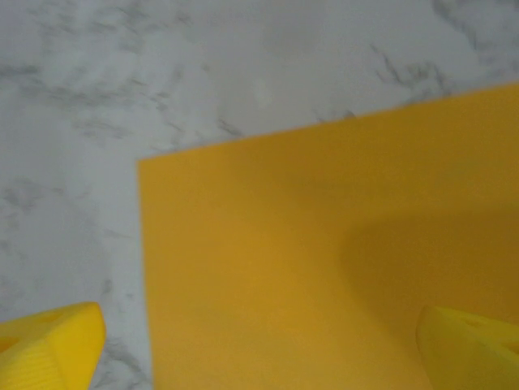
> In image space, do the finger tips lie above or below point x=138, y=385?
Above.
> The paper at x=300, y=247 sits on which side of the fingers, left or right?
Right.
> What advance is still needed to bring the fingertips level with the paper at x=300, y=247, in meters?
0.051 m.
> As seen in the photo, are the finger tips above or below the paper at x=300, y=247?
Below.
